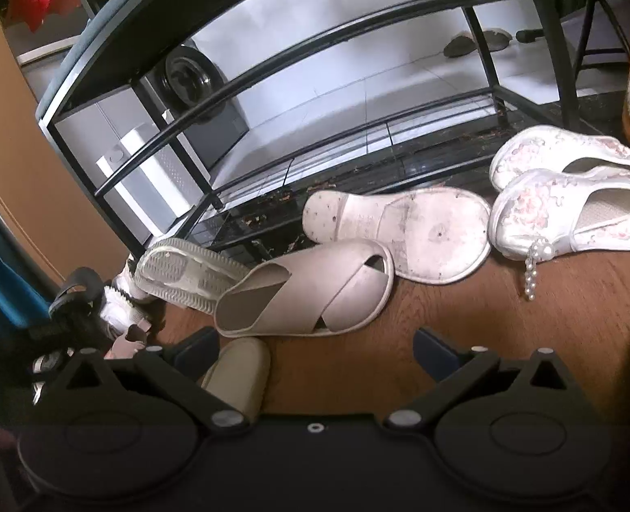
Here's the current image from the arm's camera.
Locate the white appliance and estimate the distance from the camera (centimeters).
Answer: (152, 172), 81.9 cm
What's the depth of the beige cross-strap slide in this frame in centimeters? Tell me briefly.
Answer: Close to 27.9 cm.
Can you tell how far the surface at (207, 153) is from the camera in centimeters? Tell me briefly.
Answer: Approximately 131.9 cm.
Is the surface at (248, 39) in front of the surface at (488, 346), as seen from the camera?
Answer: No
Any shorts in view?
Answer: No
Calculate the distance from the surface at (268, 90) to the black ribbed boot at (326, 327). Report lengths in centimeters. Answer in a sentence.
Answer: The camera can't see the black ribbed boot from here.
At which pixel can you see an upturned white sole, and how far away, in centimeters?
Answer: (400, 233), 29.8 cm
